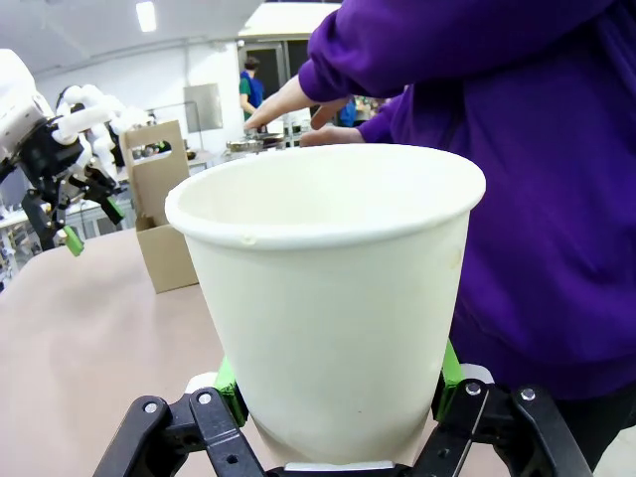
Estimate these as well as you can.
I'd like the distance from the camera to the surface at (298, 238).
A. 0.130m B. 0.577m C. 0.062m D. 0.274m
C.
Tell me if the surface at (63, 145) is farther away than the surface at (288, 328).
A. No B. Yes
B.
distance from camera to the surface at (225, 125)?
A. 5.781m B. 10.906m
A.
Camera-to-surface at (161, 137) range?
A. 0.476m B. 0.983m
A.
